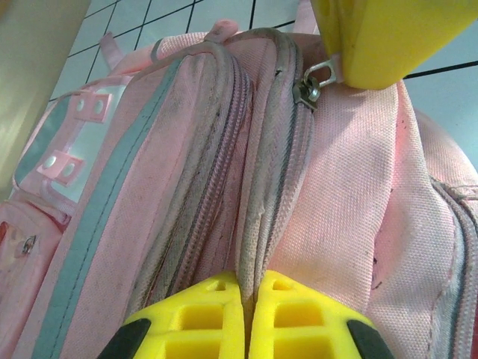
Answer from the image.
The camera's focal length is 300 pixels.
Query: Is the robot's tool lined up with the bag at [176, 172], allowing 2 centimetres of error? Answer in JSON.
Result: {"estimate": false}
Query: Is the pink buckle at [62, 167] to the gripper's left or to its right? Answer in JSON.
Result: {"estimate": "left"}
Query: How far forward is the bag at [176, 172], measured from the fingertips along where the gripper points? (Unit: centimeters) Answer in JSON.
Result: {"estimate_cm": 3.7}
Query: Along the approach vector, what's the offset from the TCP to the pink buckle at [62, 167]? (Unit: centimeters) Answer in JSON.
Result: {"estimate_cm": 16.7}
